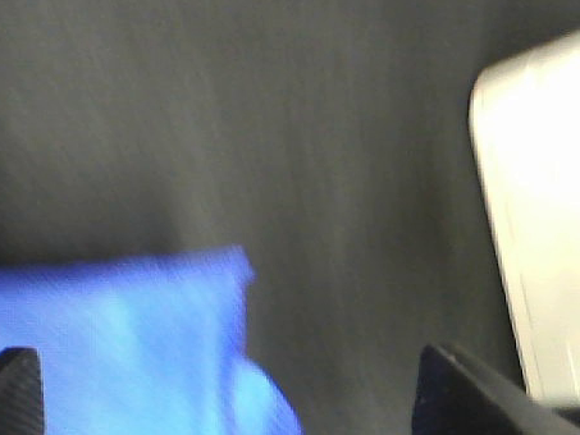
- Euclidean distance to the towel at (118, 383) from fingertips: 0.136 meters
